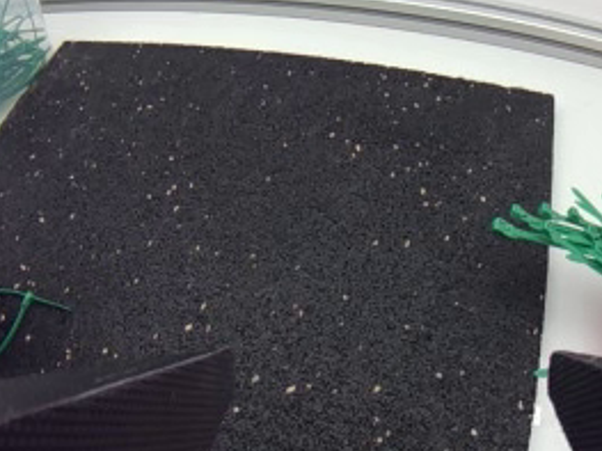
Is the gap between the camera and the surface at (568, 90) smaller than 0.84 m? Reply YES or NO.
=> YES
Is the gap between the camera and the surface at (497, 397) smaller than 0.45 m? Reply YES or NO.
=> YES
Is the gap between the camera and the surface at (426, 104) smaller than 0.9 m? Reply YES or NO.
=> YES
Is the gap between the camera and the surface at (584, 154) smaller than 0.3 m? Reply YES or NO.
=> NO
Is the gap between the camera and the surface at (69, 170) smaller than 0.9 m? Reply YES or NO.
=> YES
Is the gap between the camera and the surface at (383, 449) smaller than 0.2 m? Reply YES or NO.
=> NO
